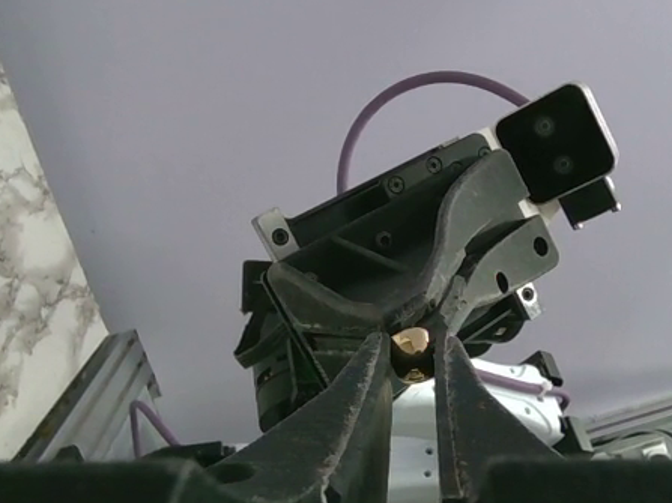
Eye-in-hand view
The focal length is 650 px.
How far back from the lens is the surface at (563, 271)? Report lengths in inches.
30.6 inches
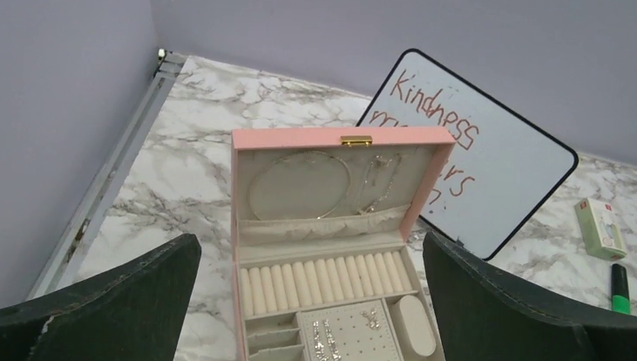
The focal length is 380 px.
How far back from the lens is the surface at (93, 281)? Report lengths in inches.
3.8 inches
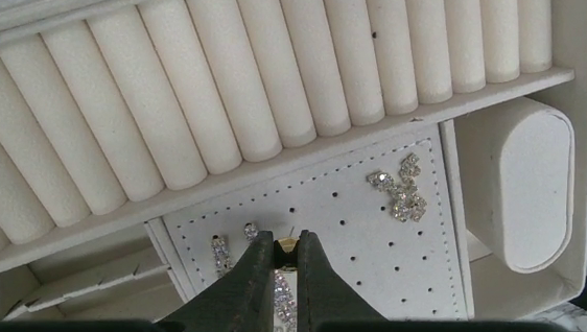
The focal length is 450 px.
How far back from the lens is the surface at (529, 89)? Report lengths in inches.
6.2 inches
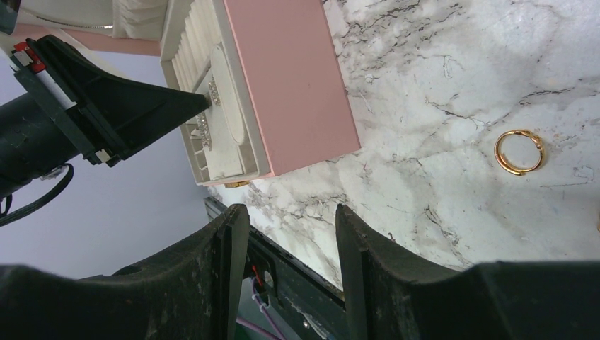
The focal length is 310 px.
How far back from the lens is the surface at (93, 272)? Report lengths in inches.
27.2 inches
